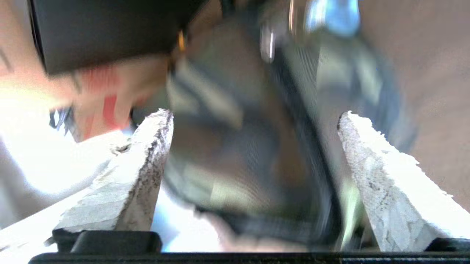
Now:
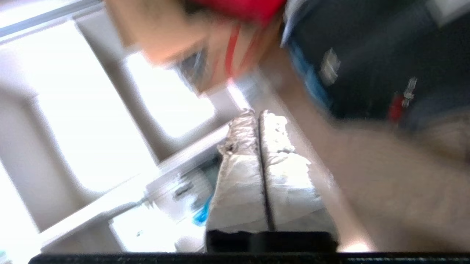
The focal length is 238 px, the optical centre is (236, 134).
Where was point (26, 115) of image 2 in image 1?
out of view
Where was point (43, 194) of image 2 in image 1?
out of view
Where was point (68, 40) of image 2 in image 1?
out of view
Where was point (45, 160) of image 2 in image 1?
out of view
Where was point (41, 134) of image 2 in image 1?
out of view
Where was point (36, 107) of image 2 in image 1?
out of view
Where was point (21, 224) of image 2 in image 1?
out of view
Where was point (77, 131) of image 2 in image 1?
out of view
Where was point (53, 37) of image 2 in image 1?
out of view
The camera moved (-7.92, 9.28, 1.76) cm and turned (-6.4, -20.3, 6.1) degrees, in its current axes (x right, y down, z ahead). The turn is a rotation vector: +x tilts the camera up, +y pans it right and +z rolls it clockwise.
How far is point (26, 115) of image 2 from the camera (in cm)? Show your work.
Match in image 1: out of view, so can't triangulate
Depth by eye ≈ 80.6 cm
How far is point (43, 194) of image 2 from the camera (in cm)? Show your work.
Match in image 1: out of view, so can't triangulate
Depth by eye ≈ 72.9 cm
